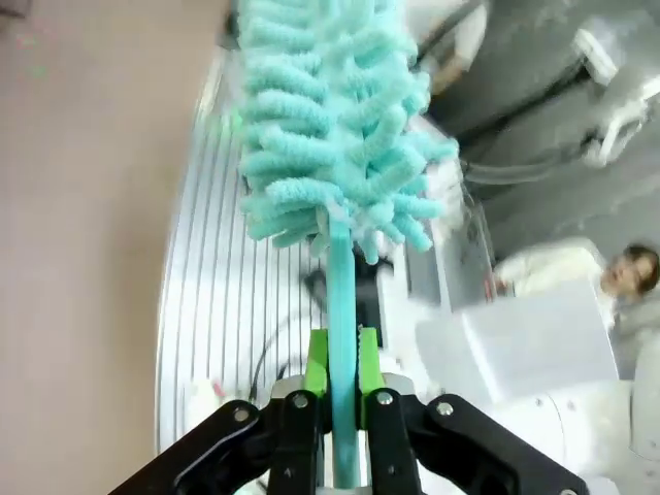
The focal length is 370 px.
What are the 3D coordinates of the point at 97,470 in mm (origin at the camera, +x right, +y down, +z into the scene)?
(-261, 223, 301)

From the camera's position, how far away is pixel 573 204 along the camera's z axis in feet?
7.042

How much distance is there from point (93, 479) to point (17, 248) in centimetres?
28.0

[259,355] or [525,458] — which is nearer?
[525,458]

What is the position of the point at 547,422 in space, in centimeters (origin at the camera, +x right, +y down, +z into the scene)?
(18.4, 13.9, 27.2)

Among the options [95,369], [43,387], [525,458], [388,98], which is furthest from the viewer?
[95,369]

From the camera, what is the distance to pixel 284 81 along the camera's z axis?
11.2cm

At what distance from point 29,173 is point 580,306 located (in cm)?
78.2

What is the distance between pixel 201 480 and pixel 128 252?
44.3 centimetres

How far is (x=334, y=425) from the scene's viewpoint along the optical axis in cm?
11.3

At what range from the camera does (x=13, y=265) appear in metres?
0.318

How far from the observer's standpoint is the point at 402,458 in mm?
80

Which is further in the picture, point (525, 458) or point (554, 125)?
point (554, 125)

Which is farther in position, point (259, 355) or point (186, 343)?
point (259, 355)

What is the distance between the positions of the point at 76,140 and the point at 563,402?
674 millimetres

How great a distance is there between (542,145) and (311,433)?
9.336ft

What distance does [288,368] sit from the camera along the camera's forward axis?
723mm

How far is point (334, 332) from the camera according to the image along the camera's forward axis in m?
0.121

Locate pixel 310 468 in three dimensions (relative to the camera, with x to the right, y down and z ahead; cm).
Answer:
(-0.6, 4.8, 7.8)

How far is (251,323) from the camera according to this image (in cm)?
71.8

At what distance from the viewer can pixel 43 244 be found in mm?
354

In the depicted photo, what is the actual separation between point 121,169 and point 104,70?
0.213 m

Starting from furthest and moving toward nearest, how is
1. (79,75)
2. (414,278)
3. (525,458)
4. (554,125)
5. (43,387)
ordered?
(554,125) > (414,278) > (79,75) > (43,387) > (525,458)
